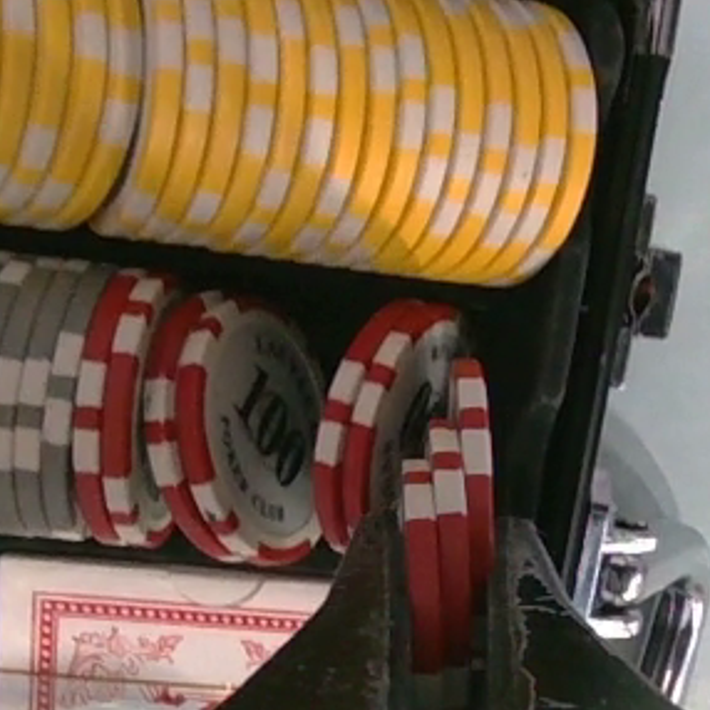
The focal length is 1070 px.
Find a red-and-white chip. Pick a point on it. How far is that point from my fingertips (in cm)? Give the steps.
Where the fingertips would meet: at (459, 532), depth ≈ 14.9 cm
Red-and-white chip: at (247, 366), depth ≈ 15.3 cm
Forward = object depth - fingertip depth = 15.3 - 14.9 = 0.4 cm
Right of the fingertips ≈ -3.0 cm
Down from the fingertips ≈ -2.3 cm
Distance = √(forward² + right² + down²) = √(0.4² + (-3.0)² + (-2.3)²) = 3.8 cm
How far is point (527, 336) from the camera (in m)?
0.150
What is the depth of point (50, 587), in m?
0.163
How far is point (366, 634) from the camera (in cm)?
9.6
